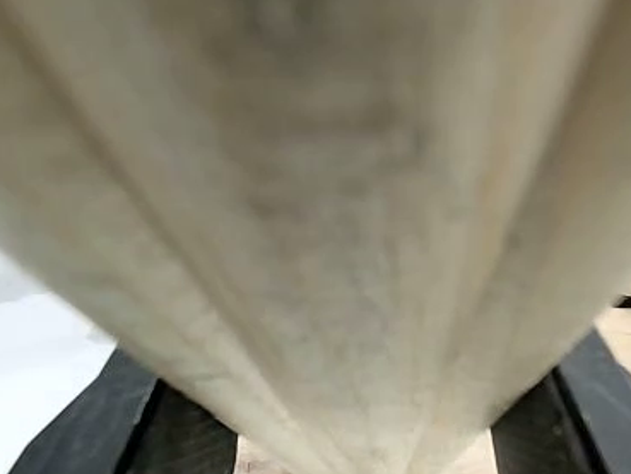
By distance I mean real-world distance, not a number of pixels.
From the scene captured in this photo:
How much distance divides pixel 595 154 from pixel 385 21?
2.0cm

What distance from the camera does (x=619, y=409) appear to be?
5.7cm

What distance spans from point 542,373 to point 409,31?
0.050 metres

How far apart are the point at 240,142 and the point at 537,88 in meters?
0.021

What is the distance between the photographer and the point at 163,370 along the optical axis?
6.5 cm

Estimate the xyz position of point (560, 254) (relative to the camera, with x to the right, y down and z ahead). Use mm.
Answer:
(23, 2, 47)

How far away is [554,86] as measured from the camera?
0.035 m

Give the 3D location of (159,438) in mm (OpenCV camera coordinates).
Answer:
(-19, 24, 64)

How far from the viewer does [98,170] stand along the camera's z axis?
42 millimetres

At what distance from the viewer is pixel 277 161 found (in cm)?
3.9

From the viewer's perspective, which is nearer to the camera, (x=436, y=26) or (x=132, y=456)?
(x=436, y=26)

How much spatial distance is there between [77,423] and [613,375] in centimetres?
6.6

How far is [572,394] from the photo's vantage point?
0.059 meters

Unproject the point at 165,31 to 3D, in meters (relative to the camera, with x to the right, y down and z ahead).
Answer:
(-0.009, -0.013, 0.034)

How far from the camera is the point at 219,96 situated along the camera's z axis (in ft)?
0.119

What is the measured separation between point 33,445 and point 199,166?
0.147 ft

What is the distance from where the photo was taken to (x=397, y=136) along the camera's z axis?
3.7cm

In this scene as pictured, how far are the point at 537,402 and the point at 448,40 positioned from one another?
0.051 m

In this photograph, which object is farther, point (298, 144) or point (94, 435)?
point (94, 435)

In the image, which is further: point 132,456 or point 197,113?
point 132,456

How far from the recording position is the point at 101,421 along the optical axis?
64 millimetres
